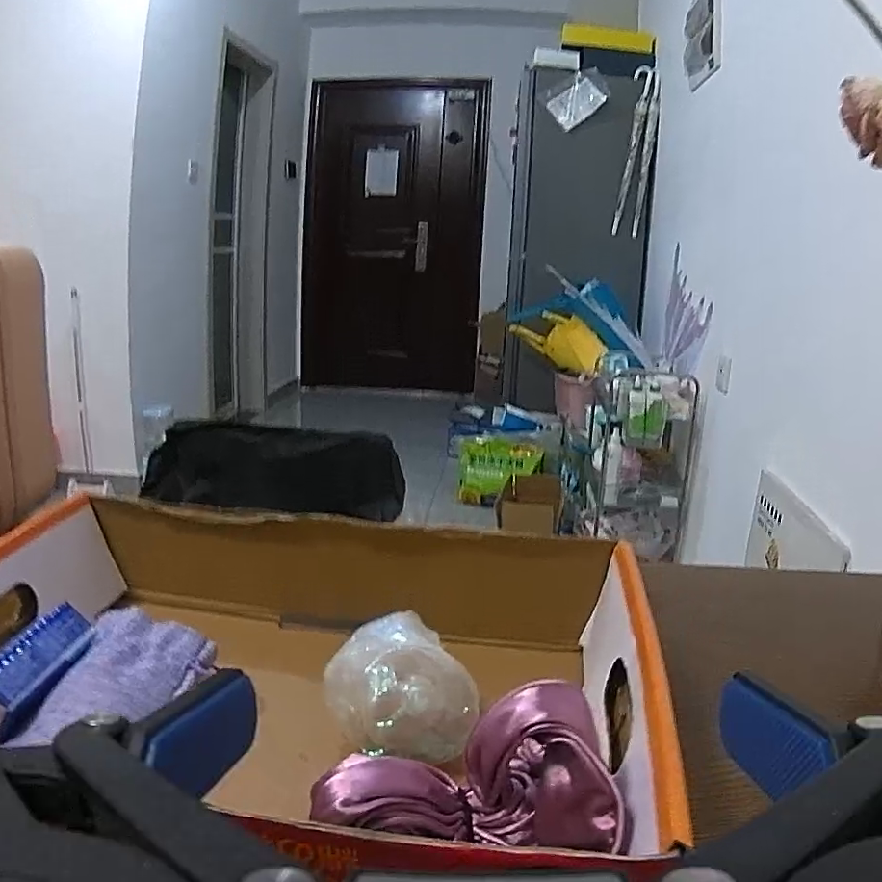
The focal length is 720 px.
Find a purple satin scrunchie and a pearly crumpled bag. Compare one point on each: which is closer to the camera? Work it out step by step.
Purple satin scrunchie: pixel (490, 782), depth ≈ 22.4 cm
Pearly crumpled bag: pixel (399, 686), depth ≈ 27.9 cm
Depths: 22.4 < 27.9
Answer: purple satin scrunchie
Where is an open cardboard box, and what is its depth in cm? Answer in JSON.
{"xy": [355, 556], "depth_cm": 39.7}
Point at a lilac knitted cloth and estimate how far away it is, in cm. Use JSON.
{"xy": [124, 671], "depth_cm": 28.9}
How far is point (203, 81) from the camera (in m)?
2.695
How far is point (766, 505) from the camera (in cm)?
135.8
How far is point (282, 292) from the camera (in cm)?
427.3
